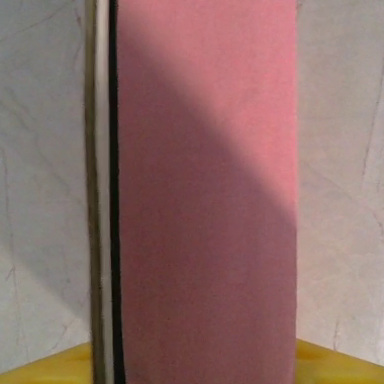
<question>Horizontal and vertical move so the jaws point at the paper box located at [203, 206]?
Options: right: 0.0 inches / up: 1.9 inches | right: 0.0 inches / down: 1.9 inches</question>
<answer>right: 0.0 inches / up: 1.9 inches</answer>
<question>Say the depth of the paper box located at [203, 206].
Options: 2.2 inches | 3.4 inches | 1.5 inches</question>
<answer>2.2 inches</answer>
